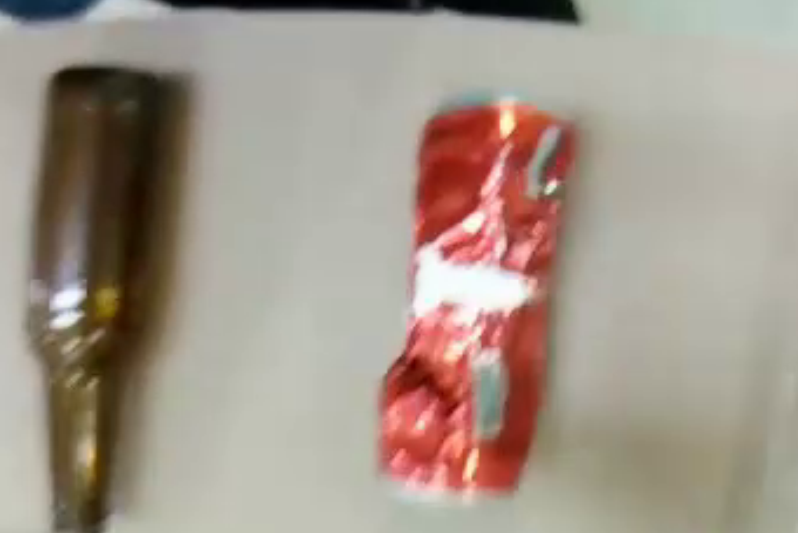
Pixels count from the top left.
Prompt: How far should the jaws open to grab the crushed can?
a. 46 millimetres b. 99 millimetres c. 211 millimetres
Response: a

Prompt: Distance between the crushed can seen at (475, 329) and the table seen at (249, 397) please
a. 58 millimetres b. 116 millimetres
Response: b

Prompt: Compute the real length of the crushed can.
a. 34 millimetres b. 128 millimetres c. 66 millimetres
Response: b

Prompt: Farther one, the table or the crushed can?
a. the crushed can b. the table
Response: b

